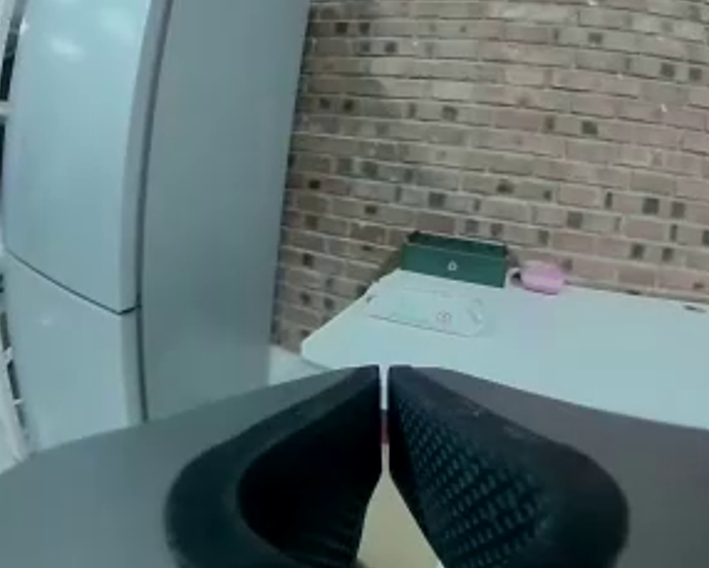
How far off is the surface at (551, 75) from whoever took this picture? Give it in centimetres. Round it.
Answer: 81 cm
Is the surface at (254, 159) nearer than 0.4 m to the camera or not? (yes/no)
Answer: No
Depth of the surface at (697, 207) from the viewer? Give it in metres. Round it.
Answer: 0.76 m
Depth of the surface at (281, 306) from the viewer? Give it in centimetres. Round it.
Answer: 129 cm
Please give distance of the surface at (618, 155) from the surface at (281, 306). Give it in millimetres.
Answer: 1129 mm
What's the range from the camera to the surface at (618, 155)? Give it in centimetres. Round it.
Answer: 80 cm
